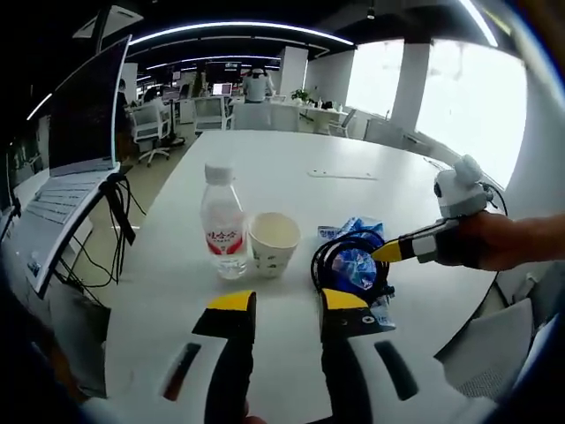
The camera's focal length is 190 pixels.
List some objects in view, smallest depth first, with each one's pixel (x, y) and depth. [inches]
- clear plastic water bottle: [222, 216], 7.5 in
- coiled black cable: [323, 275], 10.3 in
- blue plastic packet: [355, 269], 10.6 in
- white paper cup: [274, 237], 10.7 in
- white office chair: [252, 117], 42.3 in
- white office chair: [283, 117], 44.9 in
- white office chair: [150, 124], 74.7 in
- white office chair: [382, 132], 79.2 in
- white office chair: [210, 113], 85.2 in
- computer monitor: [224, 88], 105.6 in
- white office chair: [335, 128], 113.4 in
- green potted plant: [302, 95], 121.7 in

